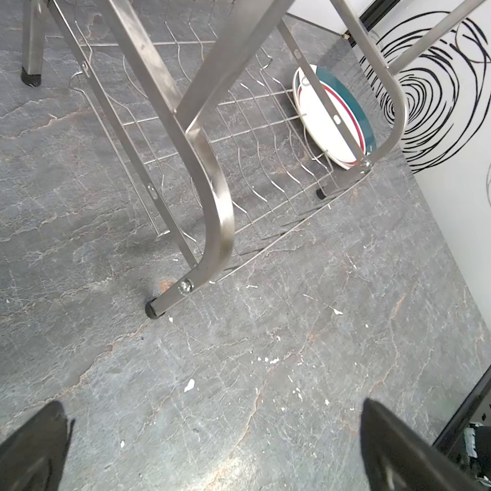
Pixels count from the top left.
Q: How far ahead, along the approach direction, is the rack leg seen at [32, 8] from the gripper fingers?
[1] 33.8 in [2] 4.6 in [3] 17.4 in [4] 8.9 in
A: 4
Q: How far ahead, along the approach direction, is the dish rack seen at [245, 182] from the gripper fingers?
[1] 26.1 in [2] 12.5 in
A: 2
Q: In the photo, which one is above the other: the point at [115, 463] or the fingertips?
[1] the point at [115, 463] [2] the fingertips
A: 2
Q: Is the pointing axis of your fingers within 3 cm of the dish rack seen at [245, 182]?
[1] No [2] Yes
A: 1
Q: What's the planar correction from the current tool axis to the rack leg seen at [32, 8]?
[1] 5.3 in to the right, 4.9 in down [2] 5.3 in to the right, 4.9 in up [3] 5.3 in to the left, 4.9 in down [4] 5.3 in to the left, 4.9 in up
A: 4
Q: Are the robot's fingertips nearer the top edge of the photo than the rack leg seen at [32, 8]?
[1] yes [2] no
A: 2
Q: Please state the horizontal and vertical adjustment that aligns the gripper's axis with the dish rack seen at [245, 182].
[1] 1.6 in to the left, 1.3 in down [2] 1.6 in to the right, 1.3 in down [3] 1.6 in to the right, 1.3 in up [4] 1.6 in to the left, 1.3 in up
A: 2
